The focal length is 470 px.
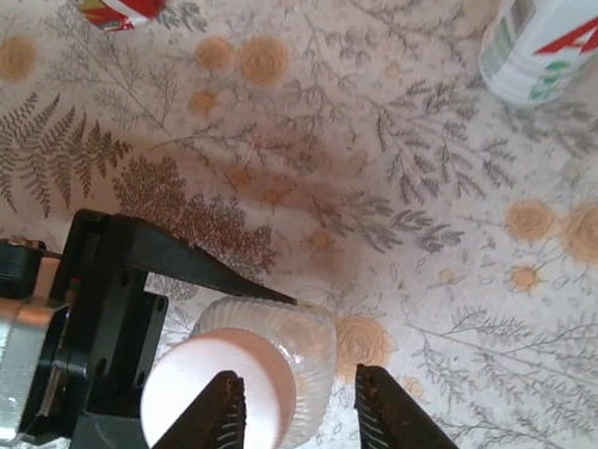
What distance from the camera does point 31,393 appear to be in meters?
0.135

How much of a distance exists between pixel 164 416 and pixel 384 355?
217 millimetres

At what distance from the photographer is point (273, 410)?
11.6 centimetres

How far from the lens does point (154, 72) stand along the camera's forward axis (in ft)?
1.196

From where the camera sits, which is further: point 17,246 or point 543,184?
point 543,184

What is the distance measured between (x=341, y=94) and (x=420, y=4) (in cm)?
8.6

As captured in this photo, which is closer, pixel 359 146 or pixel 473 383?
pixel 473 383

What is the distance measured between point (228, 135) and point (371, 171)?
0.109 m

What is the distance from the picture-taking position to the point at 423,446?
0.061m

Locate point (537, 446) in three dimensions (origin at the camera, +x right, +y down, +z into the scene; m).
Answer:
(0.151, 0.140, 0.290)

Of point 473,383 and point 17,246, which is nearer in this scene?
point 17,246

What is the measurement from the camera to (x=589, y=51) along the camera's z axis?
240mm

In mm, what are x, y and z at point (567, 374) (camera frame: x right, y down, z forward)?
(170, 95, 292)

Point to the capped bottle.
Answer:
(295, 357)

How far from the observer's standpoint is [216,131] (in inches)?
13.79

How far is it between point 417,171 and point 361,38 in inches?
4.20

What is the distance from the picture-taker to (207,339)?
12.2 centimetres

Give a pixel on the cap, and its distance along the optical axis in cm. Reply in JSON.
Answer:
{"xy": [187, 377], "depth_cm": 12.0}

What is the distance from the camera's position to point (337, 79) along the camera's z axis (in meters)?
0.341
